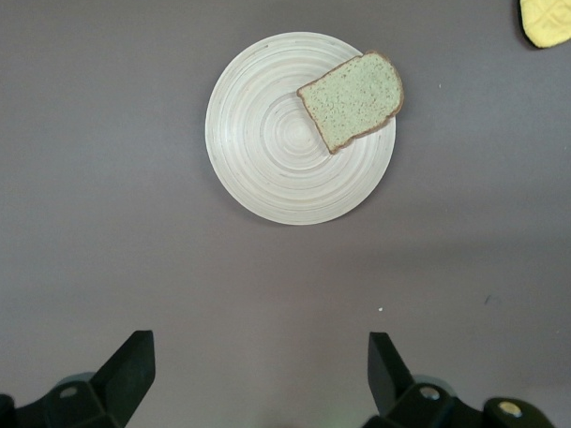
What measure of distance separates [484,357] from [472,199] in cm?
29.1

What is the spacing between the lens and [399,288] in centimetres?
64.3

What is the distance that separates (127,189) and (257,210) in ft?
0.78

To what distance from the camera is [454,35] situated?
586 mm

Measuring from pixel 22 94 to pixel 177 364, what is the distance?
21.94 inches

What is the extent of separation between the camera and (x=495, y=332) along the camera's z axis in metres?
0.65

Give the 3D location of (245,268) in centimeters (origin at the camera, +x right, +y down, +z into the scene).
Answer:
(-7.2, 9.7, 65.1)

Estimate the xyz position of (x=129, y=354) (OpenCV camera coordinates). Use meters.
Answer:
(-0.056, 0.050, 0.129)

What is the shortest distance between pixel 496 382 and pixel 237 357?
1.564ft

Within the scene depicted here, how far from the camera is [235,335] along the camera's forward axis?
667mm

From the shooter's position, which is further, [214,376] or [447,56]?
[214,376]

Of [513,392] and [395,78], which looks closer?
[395,78]

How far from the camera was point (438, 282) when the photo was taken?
639 mm

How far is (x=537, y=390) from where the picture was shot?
2.152 feet

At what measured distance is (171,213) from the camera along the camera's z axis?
2.111 feet

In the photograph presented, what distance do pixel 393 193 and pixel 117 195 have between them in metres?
0.48

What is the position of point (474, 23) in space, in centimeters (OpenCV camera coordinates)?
(30.5, -30.6, 58.2)

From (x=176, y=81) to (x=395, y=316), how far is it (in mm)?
560

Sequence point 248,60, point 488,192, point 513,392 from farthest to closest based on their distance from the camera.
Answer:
point 513,392 → point 488,192 → point 248,60

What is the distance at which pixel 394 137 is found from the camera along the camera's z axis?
57.4cm

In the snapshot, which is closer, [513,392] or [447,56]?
[447,56]

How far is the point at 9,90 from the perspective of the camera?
2.051 feet

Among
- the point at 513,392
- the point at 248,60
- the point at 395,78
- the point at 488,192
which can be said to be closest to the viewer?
the point at 395,78
